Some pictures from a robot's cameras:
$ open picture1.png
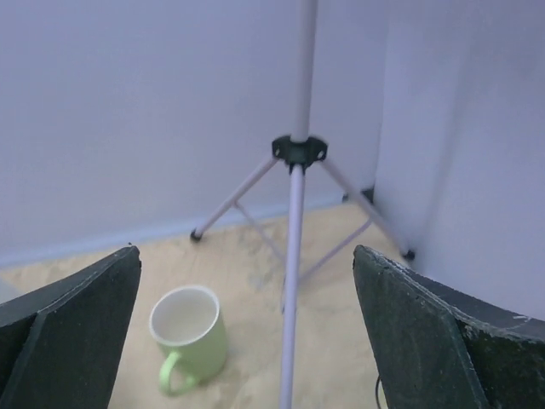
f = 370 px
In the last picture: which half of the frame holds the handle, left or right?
left
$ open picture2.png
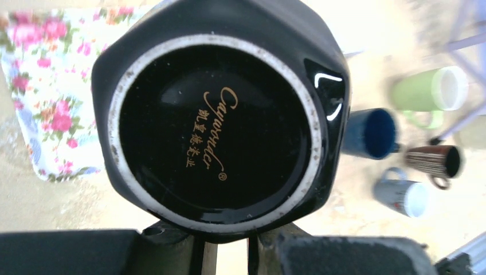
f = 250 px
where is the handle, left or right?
right
